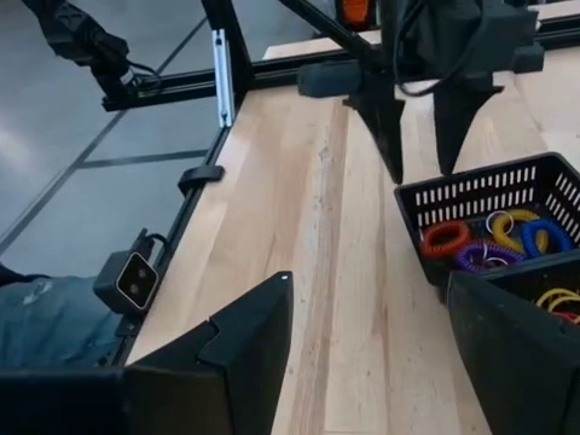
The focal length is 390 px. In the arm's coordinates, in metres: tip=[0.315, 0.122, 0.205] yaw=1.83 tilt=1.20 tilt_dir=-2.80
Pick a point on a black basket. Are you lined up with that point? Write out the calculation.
Black basket: at (535, 183)
Going straight down, the gripper lands: below the image
Offset right in the image ≈ 0.148 m
Offset up in the image ≈ 0.227 m
Image right, in the arm's axes = (cos(yaw), sin(yaw)) = (cos(1.83), sin(1.83)) = (-0.256, 0.967)
Image up, in the arm's axes = (-sin(yaw), cos(yaw)) = (-0.967, -0.256)
Move = offset right * image right + offset up * image up = 0.148 * (-0.256, 0.967) + 0.227 * (-0.967, -0.256) = (-0.257, 0.085) m
New position = tip + move = (0.315, 0.122) + (-0.257, 0.085) = (0.058, 0.207) m
Distance to move = sqrt((-0.257)^2 + 0.085^2) = 0.271 m
Lined up (within 0.02 m)? 0.271 >= 0.02, so no
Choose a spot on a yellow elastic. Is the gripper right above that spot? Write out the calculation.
Yellow elastic: at (521, 215)
Going straight down, the gripper lands: below the image
Offset right in the image ≈ 0.129 m
Offset up in the image ≈ 0.205 m
Image right, in the arm's axes = (cos(yaw), sin(yaw)) = (cos(1.83), sin(1.83)) = (-0.256, 0.967)
Image up, in the arm's axes = (-sin(yaw), cos(yaw)) = (-0.967, -0.256)
Move = offset right * image right + offset up * image up = 0.129 * (-0.256, 0.967) + 0.205 * (-0.967, -0.256) = (-0.231, 0.072) m
New position = tip + move = (0.315, 0.122) + (-0.231, 0.072) = (0.084, 0.194) m
Distance to move = sqrt((-0.231)^2 + 0.072^2) = 0.242 m
Lined up (within 0.02 m)? 0.242 >= 0.02, so no
